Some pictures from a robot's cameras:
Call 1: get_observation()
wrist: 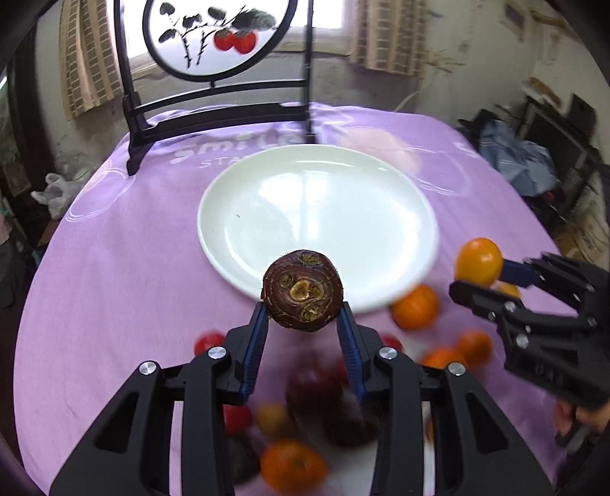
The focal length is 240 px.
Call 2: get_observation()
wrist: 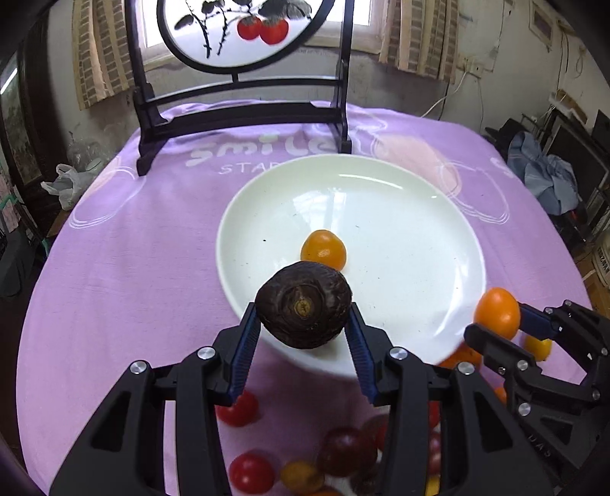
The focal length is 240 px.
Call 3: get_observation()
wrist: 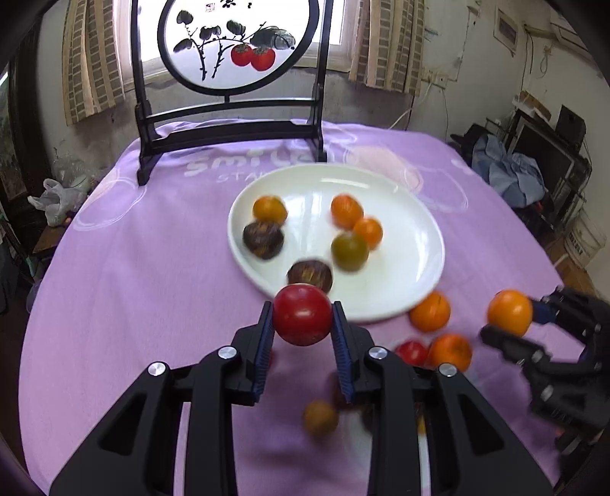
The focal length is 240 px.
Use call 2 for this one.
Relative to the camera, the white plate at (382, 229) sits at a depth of 23.8 cm.
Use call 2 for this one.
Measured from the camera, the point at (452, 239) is 21.9 cm away.
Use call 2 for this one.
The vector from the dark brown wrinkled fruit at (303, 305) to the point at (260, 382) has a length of 9.2 cm.
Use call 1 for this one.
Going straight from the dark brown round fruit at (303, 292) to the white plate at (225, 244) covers 14.1 cm.
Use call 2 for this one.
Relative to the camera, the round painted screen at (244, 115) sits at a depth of 33.9 cm.
